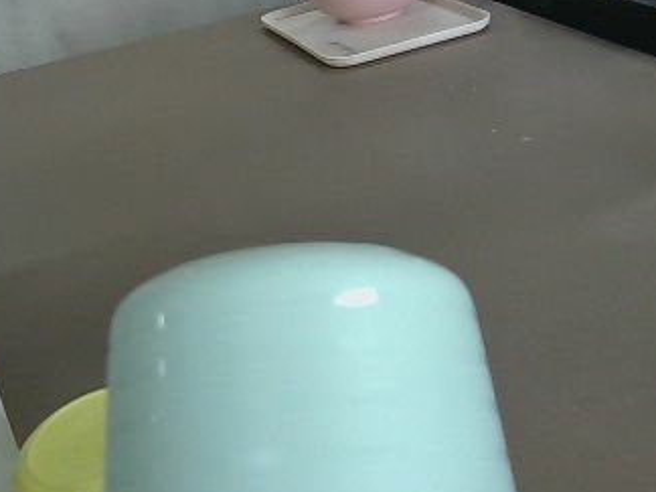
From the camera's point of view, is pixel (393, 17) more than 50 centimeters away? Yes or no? Yes
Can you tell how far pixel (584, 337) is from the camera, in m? 0.571
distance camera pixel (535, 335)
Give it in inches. 22.8
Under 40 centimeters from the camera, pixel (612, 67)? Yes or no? No
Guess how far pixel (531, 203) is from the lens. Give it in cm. 72.6
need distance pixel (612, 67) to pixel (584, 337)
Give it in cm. 46.5
